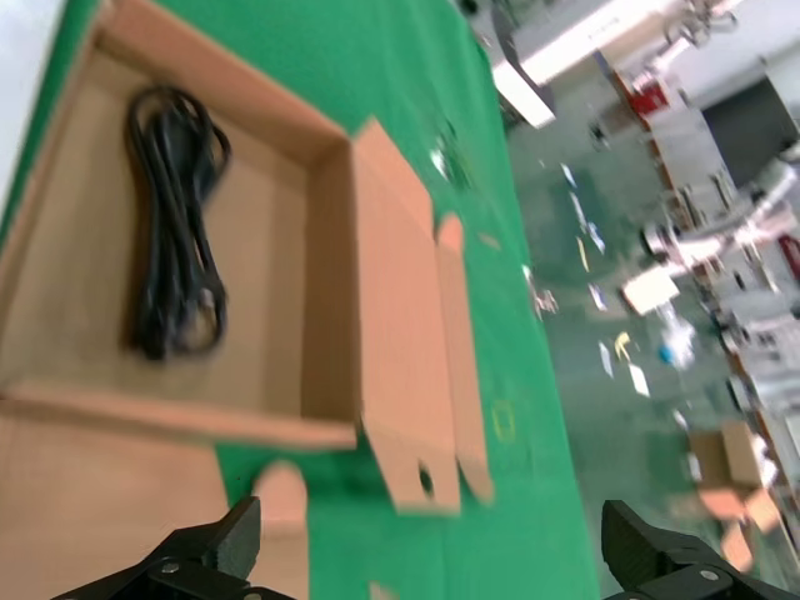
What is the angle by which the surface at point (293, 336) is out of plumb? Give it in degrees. 87
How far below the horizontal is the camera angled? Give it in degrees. 36
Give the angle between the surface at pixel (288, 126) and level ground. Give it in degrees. 85
